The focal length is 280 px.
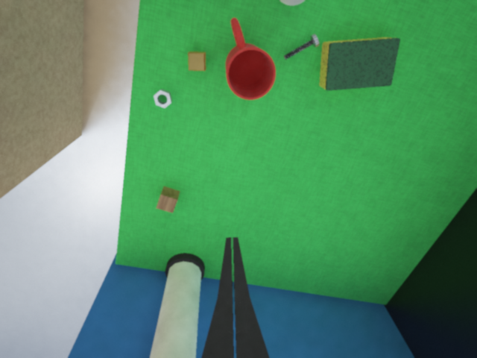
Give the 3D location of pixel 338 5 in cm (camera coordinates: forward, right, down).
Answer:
(41.8, 15.1, -26.0)

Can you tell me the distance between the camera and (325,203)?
23.25 inches

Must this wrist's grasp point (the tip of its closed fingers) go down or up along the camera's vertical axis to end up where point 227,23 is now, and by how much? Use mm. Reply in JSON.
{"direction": "up", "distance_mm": 275}

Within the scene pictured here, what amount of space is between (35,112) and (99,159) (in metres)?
0.427

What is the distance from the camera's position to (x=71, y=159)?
121.5 cm

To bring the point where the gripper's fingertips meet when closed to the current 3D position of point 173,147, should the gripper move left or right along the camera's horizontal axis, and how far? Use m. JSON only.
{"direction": "left", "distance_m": 0.116}

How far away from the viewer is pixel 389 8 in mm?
424

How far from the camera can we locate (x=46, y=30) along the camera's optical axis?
30.65 inches

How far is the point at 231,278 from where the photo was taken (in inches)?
5.18

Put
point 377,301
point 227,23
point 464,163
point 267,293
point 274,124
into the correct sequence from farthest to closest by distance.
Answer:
point 377,301 > point 267,293 > point 464,163 > point 274,124 > point 227,23

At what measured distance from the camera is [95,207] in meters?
1.338

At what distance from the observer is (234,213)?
0.590m

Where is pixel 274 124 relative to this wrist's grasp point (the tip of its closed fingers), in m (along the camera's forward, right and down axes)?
(0.336, 0.067, -0.138)

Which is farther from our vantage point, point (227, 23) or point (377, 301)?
point (377, 301)

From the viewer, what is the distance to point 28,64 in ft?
2.398

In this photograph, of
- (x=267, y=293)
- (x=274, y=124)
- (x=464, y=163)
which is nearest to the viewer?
(x=274, y=124)

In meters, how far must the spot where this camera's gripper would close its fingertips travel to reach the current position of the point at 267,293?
0.590

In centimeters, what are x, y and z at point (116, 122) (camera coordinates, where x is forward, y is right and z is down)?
(114.7, -50.2, -23.5)

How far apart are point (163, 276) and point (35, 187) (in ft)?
3.246

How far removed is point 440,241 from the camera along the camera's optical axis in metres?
0.648

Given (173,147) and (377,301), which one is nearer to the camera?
(173,147)

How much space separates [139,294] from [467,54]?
0.760m

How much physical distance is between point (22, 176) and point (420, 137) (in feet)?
3.341

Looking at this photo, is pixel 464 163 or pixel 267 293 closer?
pixel 464 163

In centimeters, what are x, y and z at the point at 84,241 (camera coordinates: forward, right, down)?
(143.6, -79.4, 32.5)

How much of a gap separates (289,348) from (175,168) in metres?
0.443
